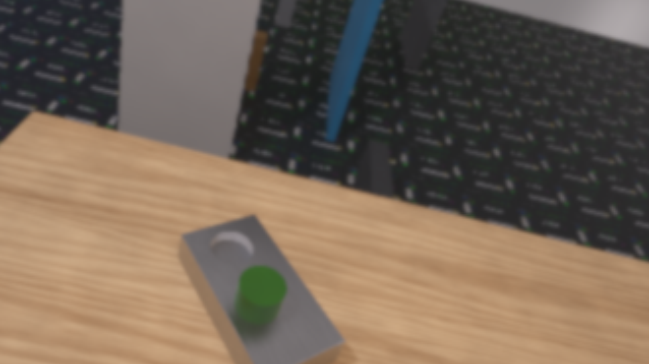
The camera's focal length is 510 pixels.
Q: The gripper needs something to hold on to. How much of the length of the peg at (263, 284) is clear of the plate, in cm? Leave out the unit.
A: 1.5
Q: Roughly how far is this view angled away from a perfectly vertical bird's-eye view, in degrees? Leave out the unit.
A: 52
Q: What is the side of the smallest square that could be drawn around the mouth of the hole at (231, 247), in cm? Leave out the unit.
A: 2.5
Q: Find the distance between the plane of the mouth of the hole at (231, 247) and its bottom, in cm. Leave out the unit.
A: 0.7
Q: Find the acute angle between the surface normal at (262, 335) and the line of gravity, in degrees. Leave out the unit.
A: 0
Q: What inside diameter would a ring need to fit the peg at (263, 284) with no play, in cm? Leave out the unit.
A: 2.5
